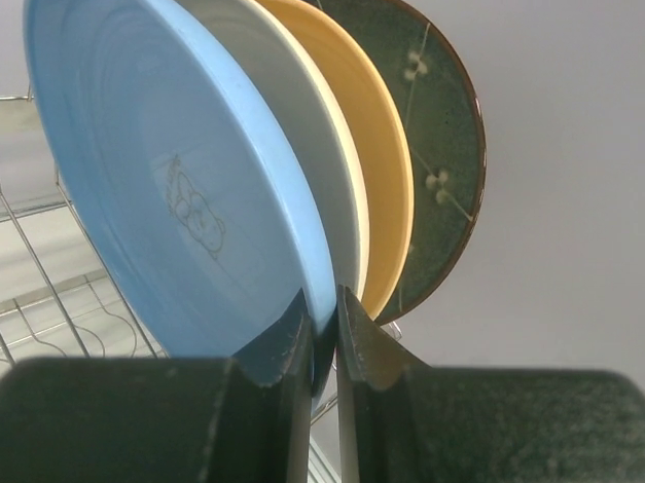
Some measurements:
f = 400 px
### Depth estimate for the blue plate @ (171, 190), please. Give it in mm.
199mm

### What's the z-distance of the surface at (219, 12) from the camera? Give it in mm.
136mm

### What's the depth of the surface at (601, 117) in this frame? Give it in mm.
280mm

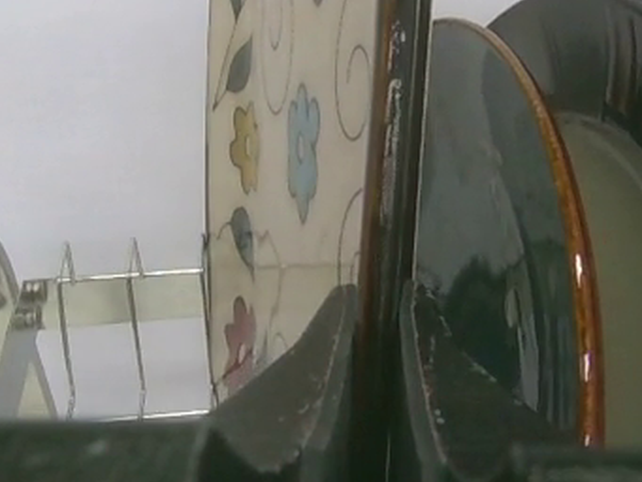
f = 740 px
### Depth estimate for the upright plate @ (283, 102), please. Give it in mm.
198mm

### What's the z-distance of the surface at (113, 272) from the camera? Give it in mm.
556mm

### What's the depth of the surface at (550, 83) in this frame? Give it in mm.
210mm

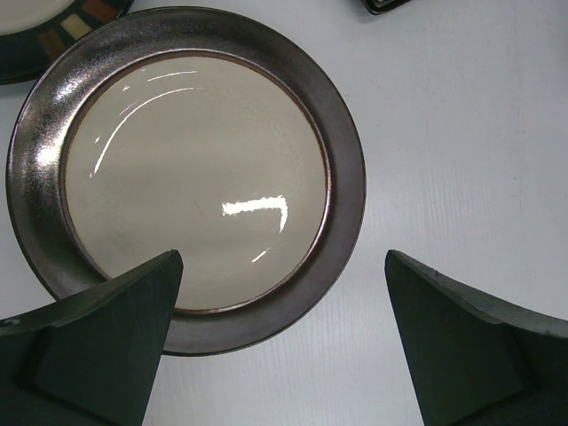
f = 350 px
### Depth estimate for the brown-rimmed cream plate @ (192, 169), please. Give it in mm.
242mm

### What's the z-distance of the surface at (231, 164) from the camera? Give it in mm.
250mm

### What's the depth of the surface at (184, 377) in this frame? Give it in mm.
265mm

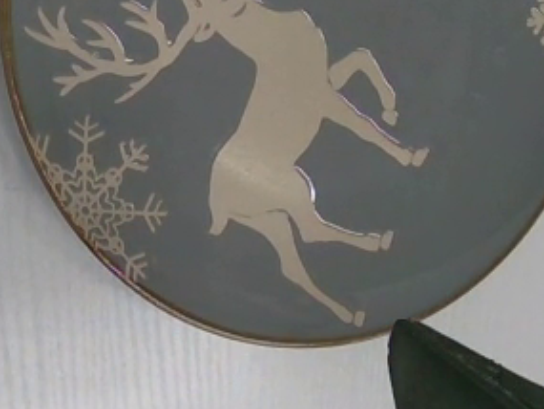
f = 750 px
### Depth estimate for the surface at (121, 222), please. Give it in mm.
223mm

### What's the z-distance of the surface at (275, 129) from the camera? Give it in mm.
251mm

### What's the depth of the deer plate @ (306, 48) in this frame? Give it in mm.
253mm

